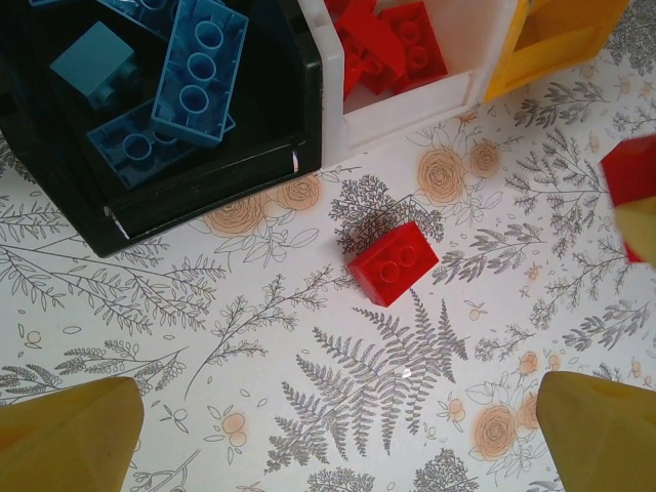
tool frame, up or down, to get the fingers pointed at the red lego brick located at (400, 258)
Go down.
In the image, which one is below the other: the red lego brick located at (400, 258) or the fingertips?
In the image, the fingertips are below the red lego brick located at (400, 258).
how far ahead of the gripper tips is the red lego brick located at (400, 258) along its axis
15.1 centimeters along the approach axis.
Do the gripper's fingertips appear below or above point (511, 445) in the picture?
The gripper's fingertips appear above point (511, 445) in the picture.
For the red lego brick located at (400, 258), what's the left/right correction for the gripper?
I'd say 4.0 centimeters right.
